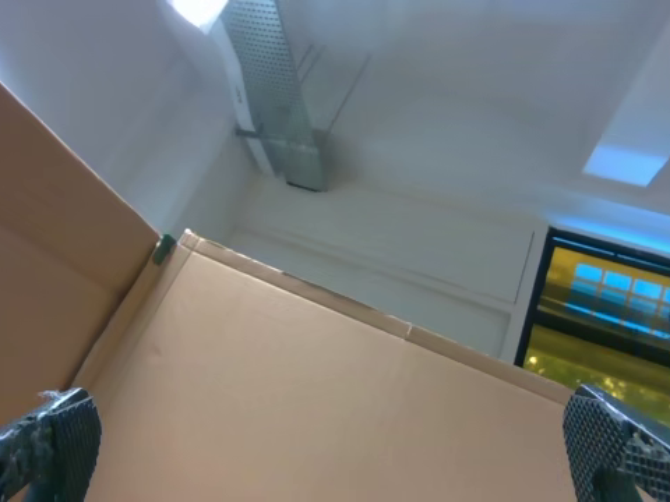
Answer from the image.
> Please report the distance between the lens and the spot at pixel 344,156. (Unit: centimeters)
That's 281.1cm.
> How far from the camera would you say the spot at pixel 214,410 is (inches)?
I'd say 32.4in.
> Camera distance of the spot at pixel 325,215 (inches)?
Close to 111.0in.
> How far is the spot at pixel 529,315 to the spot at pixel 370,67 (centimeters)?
About 159.4cm, straight-line.
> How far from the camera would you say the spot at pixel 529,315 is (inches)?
Close to 97.5in.
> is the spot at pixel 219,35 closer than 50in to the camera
no
